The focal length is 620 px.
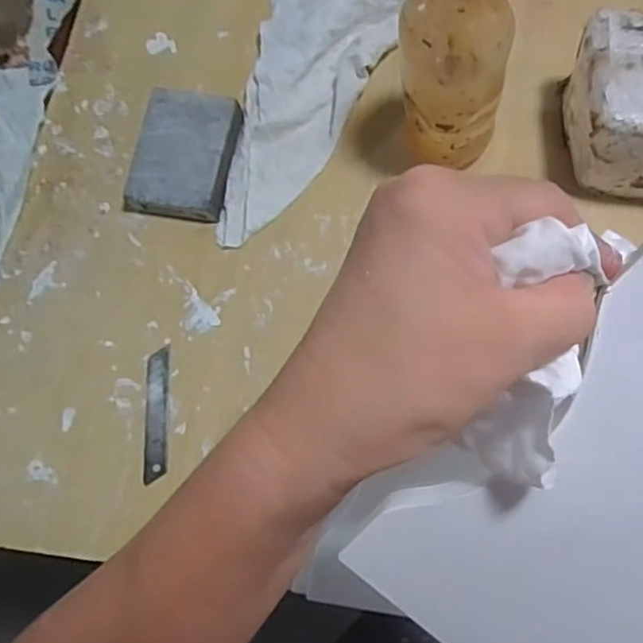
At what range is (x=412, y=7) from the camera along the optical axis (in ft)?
1.18

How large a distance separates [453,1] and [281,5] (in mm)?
261

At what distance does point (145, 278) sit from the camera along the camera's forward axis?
52.8 cm

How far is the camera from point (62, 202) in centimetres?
55.8

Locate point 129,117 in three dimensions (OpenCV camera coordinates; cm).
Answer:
(-15.0, -17.2, 56.6)

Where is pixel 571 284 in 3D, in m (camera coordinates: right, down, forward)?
(0.077, -0.012, 0.178)

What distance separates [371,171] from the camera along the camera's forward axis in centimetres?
51.7

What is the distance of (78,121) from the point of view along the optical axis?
1.869 feet

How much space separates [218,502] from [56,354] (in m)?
0.38

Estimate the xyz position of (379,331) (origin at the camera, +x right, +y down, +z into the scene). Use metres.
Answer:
(0.017, 0.002, 0.168)

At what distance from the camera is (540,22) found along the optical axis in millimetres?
516

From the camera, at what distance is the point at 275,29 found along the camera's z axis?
54.4cm

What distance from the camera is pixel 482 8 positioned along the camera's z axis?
34.0cm

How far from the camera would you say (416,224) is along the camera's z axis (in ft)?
0.55

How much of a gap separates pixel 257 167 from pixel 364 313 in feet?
1.24

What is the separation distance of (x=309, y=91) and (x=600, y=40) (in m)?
0.24

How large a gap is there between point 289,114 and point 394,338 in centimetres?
40.6
